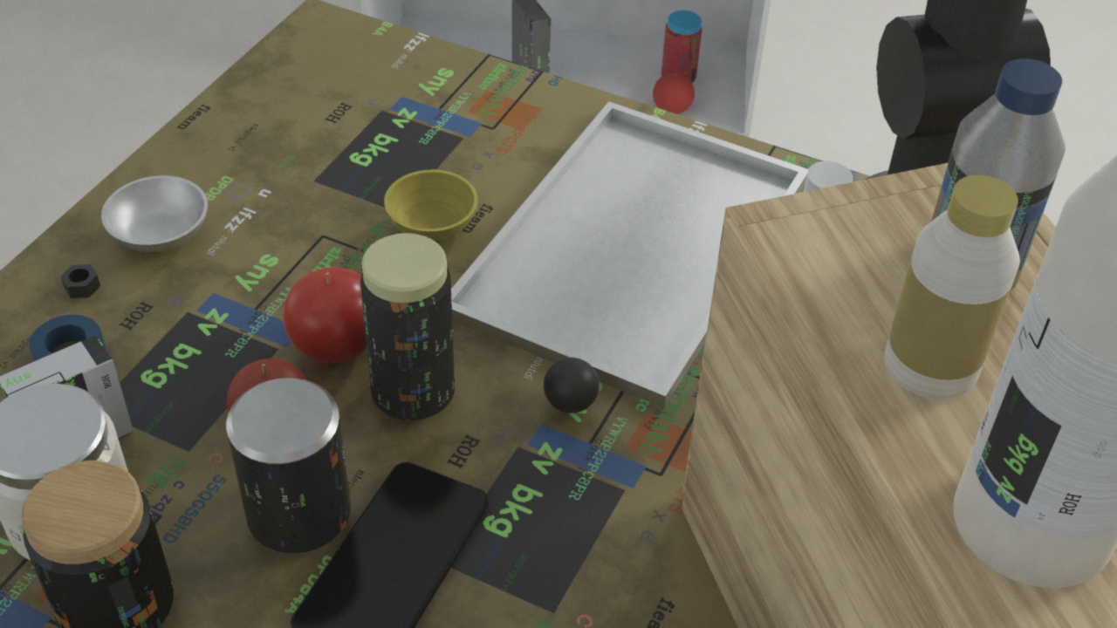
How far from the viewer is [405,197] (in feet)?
4.061

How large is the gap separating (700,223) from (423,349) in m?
0.331

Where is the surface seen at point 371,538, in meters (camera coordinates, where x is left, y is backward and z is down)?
(0.131, -0.993, 0.158)

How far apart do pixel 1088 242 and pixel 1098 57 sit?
101.73 inches

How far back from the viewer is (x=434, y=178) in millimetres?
1243

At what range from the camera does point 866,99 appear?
9.116 feet

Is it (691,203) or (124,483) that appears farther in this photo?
(691,203)

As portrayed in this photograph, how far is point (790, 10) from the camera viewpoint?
2988 millimetres

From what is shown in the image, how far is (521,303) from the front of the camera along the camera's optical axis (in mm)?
1167

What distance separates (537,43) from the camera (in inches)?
103.64

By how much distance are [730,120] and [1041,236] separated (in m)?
1.908

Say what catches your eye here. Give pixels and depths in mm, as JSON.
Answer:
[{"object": "can", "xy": [290, 464], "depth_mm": 917}, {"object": "tray", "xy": [619, 250], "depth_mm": 1214}]

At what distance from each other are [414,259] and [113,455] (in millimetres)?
243

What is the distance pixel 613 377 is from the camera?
1.101 m

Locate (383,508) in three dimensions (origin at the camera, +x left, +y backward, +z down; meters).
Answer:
(0.125, -1.012, 0.139)

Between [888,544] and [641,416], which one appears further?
[641,416]

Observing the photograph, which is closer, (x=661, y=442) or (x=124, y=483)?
(x=124, y=483)

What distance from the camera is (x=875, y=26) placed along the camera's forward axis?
9.700 ft
